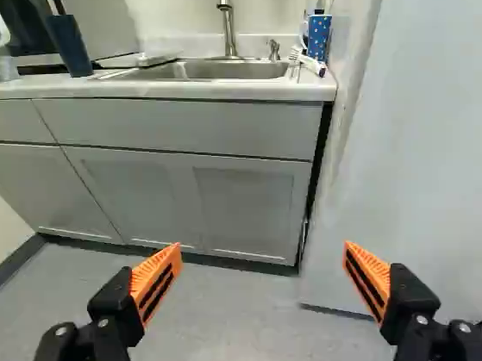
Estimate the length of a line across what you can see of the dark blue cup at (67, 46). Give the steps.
True size: about 8.1 cm
Edges: (57, 50), (83, 40)
Size in pixels = sqrt((83 - 57)^2 + (50 - 40)^2) = 28 px
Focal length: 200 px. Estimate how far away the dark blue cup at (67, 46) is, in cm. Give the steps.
Distance from the camera = focal length * true size / size in pixels = 200 * 8.1 / 28 = 57.9 cm
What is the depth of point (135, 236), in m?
1.037
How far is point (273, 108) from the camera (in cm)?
53.4
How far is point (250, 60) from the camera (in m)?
0.864
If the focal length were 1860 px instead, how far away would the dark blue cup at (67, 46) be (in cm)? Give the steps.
Distance from the camera = focal length * true size / size in pixels = 1860 * 8.1 / 28 = 538.1 cm
